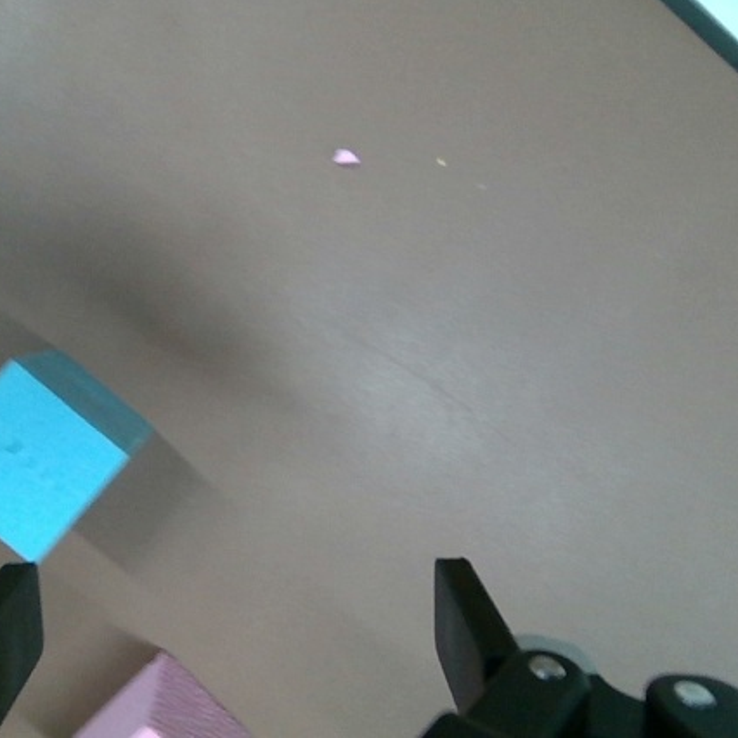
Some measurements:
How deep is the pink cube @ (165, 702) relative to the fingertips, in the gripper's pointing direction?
11.8cm
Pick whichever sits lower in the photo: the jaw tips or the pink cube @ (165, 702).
the pink cube @ (165, 702)
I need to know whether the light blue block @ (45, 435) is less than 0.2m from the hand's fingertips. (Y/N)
Y
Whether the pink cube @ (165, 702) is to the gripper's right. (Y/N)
N
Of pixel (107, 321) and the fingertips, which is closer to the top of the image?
pixel (107, 321)
